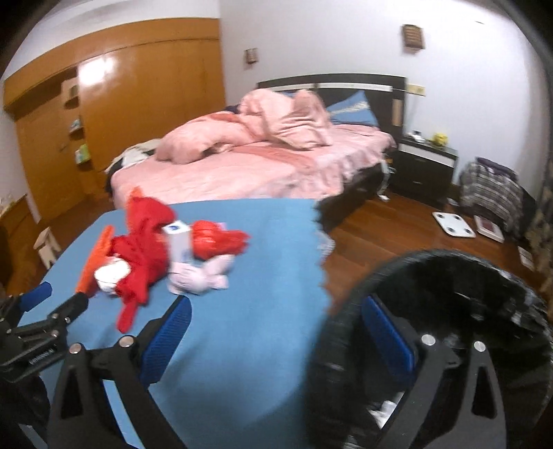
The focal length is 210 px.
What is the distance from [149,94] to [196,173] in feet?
8.635

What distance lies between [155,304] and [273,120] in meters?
1.101

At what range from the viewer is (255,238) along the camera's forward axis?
1.077 feet

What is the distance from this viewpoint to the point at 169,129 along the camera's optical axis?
8.523 ft

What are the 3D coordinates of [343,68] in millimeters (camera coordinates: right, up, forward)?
(684, 1724, 1599)

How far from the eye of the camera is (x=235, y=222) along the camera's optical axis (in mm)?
368

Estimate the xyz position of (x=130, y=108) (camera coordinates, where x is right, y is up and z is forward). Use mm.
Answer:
(-2000, 1752, 1993)

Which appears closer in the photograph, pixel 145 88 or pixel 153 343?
pixel 153 343

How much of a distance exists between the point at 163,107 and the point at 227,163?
102.50 inches

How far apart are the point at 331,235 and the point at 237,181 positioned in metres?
0.674

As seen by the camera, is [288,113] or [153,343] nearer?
[153,343]

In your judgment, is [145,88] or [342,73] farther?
[145,88]

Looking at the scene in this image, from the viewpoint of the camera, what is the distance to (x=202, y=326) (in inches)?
8.02

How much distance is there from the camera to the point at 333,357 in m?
0.151

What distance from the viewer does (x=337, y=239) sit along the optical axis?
1131 mm

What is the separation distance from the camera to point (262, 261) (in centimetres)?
28.5

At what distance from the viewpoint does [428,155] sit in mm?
1221

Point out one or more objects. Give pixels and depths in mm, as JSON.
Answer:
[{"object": "black bin", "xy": [346, 332], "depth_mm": 171}, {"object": "small white box", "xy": [181, 242], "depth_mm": 262}]
